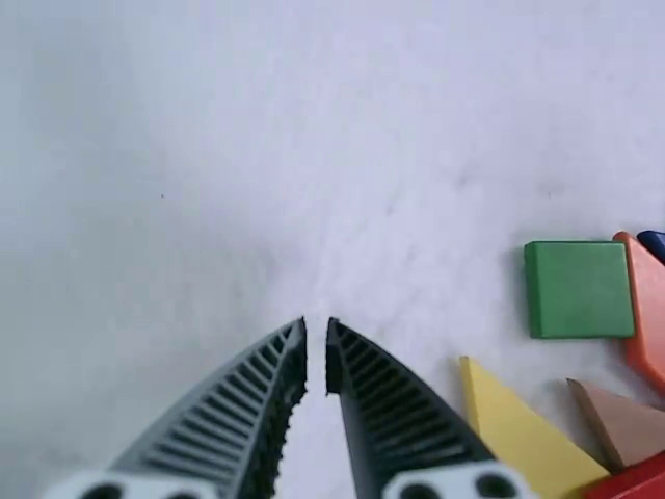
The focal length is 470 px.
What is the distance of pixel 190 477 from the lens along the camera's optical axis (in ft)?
0.254

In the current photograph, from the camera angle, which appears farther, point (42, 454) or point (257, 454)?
point (42, 454)

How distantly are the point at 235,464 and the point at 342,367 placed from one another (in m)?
0.036

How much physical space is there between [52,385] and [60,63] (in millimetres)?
115

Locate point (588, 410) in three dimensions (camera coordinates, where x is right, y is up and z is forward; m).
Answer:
(0.087, -0.055, 0.161)

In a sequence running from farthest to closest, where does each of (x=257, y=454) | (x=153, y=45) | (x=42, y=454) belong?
(x=153, y=45), (x=42, y=454), (x=257, y=454)

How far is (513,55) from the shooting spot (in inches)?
7.29

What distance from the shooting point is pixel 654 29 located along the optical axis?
0.192m

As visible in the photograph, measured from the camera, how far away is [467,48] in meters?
0.184

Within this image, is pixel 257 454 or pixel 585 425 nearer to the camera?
pixel 257 454

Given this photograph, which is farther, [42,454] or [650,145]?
[650,145]

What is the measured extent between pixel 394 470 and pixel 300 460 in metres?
0.081

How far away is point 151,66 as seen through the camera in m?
0.175

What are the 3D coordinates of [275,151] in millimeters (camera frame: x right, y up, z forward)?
(-21, 36, 172)

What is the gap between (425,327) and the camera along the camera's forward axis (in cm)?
16.4

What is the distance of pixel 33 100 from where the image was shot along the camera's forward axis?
17.0cm

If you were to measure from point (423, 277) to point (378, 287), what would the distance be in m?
0.017

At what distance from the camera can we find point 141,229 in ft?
0.539

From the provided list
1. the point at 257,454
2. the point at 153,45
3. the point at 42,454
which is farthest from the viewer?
the point at 153,45

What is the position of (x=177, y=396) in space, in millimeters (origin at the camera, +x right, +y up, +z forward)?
(-51, -48, 155)

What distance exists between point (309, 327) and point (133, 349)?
2.31 inches

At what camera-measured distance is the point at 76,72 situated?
17.3cm

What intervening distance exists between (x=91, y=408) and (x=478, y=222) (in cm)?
14.6
